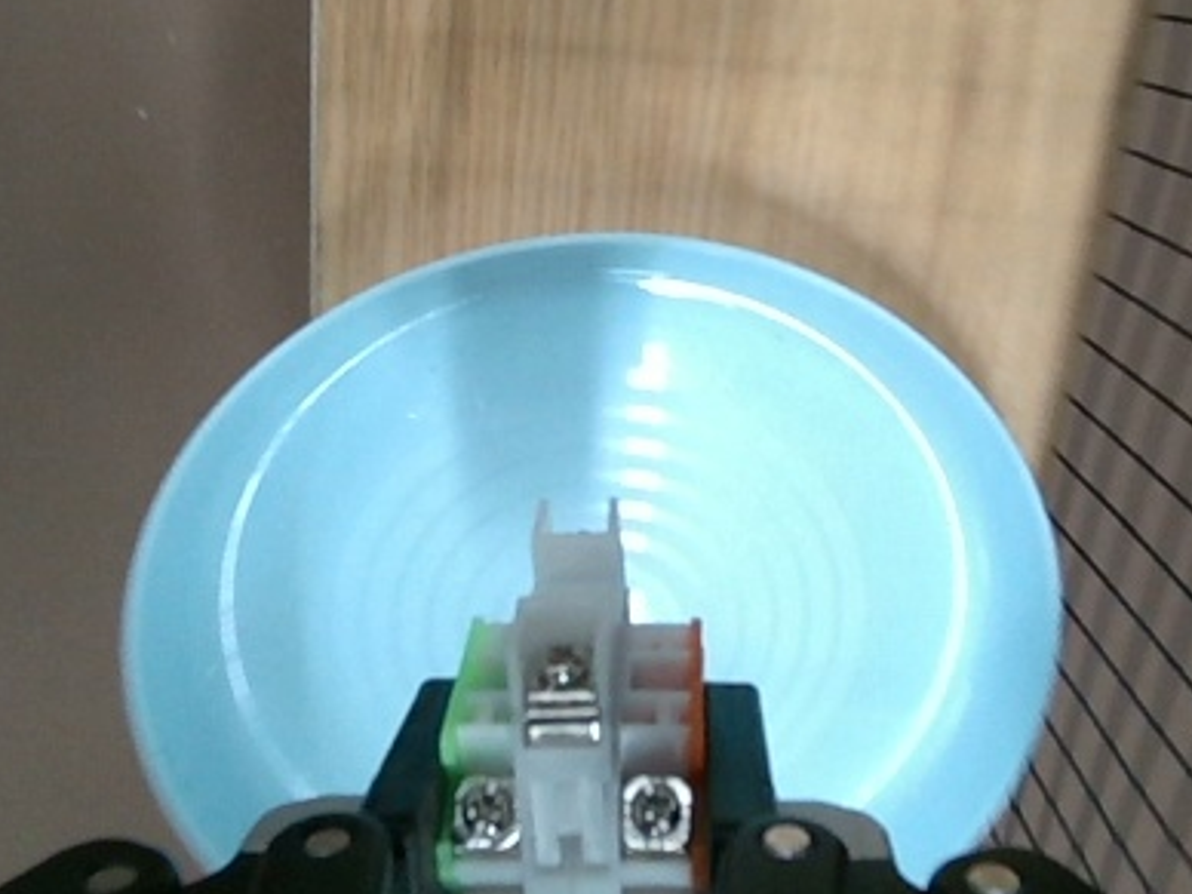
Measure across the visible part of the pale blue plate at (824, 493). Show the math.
Real size ≈ 17.8 cm
Edge pixels: (138, 543), (1053, 563)
Apparent size = √((1053 - 138)² + (563 - 543)²) = 915 px
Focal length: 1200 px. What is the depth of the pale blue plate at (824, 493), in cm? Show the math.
Distance from the camera = focal length · real size / apparent size = 1200 · 17.8 / 915 = 23.3 cm
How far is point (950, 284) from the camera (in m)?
0.241
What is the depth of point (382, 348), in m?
0.225
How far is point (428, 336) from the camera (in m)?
0.225
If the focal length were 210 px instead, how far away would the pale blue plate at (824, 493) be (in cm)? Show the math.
Distance from the camera = focal length · real size / apparent size = 210 · 17.8 / 915 = 4.1 cm
